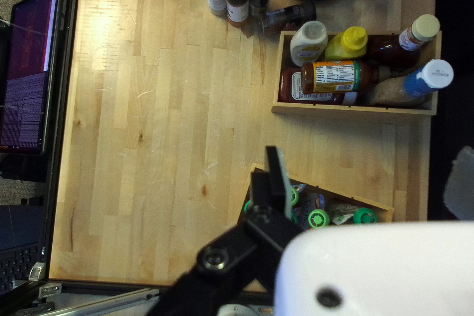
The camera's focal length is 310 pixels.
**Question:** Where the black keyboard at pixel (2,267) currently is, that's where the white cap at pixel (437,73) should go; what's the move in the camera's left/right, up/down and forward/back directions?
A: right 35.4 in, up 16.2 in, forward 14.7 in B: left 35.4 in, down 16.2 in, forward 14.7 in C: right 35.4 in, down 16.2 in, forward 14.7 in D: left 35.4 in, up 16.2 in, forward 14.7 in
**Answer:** B

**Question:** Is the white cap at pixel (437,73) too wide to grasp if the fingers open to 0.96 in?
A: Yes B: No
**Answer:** A

